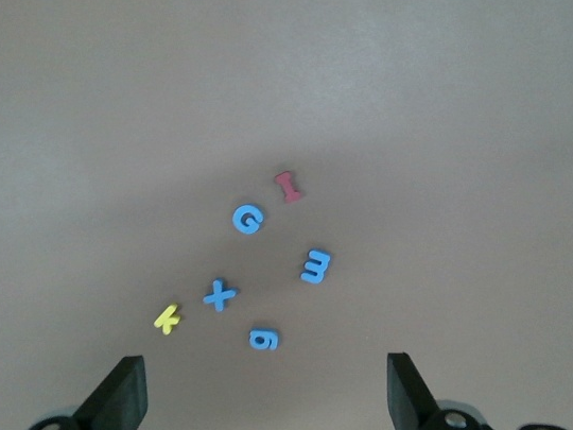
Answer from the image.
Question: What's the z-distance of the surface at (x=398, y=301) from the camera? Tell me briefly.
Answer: The depth is 47 cm.

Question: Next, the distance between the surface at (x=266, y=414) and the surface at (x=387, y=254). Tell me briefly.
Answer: My estimate is 25 cm.

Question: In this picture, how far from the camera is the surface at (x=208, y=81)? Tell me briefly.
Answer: 43 cm from the camera.

